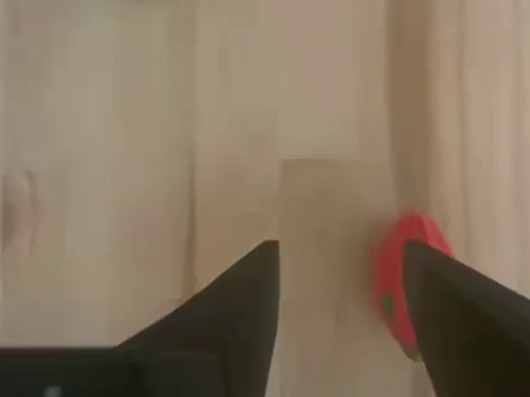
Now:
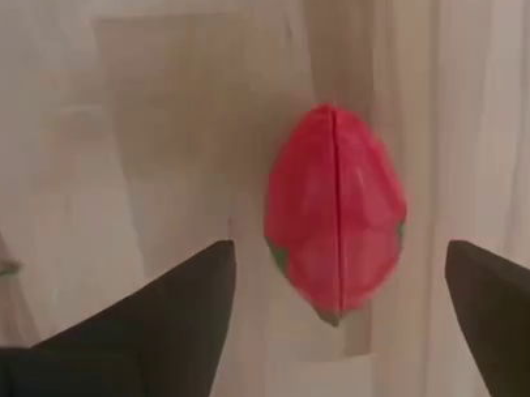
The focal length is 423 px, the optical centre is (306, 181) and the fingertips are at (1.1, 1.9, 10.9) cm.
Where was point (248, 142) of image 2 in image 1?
[359, 239]
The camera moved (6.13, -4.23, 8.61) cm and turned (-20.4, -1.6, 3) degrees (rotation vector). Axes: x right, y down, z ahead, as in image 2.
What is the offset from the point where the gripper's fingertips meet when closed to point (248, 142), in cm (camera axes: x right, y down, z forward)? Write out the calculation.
Same point in image 1: (359, 239)
Lens distortion: small
Without the rotation = (359, 239) rotated by (20.4, 1.6, -3) degrees = (371, 83)
Parallax in x = 371 - 248 = 123 px
Pixels from centre = 371 - 306 = 65 px
Depth = (focal length * move right - pixels from centre * move ahead) / parallax = (423 * 6.13 - 65 * 8.61) / 123 = (2592.99 - 559.65) / 123 = 2033.34 / 123 = 16.5 cm
Right of the camera = (x - centre x) * depth / focal length = (248 - 306) * 16.5 / 423 = -2.3 cm
Down from the camera = (y - centre y) * depth / focal length = (142 - 181) * 16.5 / 423 = -1.5 cm
Offset = (right, down, depth) - fingertips = (-2.3, -1.5, 16.5) - (1.1, 1.9, 10.9) = (-3.4, -3.4, 5.6) cm
Between the fingers? no
